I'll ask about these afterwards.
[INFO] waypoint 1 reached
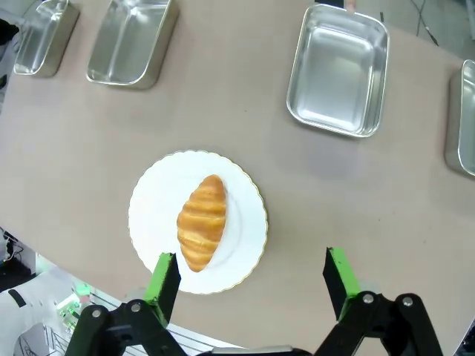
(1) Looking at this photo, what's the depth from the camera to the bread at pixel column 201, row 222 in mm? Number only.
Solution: 363
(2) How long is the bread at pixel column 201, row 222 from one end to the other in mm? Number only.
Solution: 127
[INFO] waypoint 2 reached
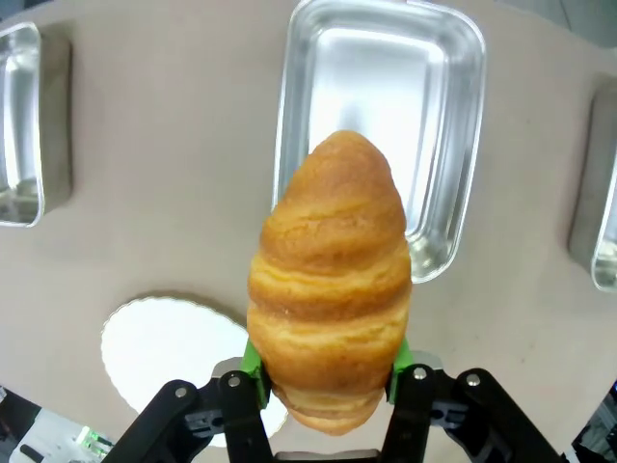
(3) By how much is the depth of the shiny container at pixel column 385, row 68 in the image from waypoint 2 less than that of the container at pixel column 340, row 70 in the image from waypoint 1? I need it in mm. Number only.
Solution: 125
